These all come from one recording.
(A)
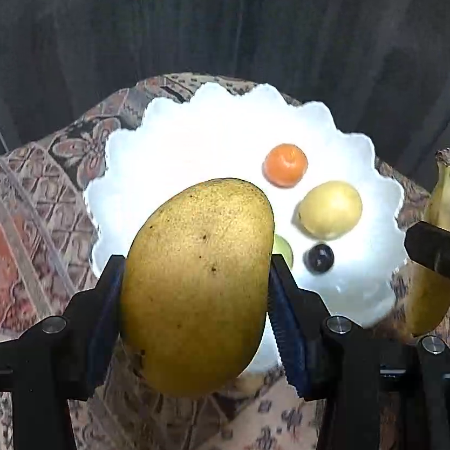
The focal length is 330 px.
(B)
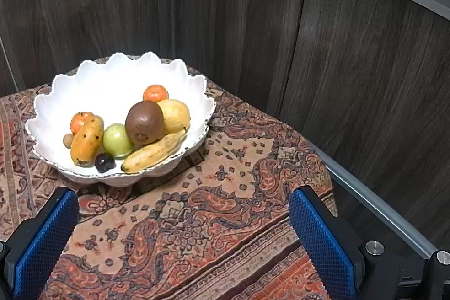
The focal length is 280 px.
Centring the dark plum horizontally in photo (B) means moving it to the right.
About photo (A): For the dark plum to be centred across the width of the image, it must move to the left.
